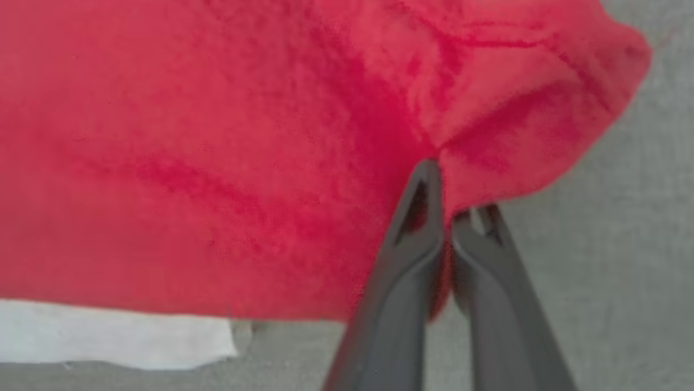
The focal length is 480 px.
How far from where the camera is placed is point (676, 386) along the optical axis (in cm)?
15.5

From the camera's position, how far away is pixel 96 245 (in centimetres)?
18.0

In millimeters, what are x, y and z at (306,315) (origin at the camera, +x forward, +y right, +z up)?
(172, -13, -40)

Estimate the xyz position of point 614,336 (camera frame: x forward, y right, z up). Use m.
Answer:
(0.156, 0.092, -0.050)

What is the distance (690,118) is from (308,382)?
0.161 m

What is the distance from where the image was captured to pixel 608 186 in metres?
0.140

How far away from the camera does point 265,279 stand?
0.171 m

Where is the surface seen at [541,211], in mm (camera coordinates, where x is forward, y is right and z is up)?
(149, 64, -6)

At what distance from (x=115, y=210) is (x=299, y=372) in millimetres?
86

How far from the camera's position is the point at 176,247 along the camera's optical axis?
6.96 inches

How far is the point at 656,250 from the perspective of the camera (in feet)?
0.468

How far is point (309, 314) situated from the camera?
0.561 feet

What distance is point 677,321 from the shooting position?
14.8cm

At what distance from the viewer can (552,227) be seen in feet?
0.491

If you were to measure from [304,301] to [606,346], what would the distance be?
106 mm
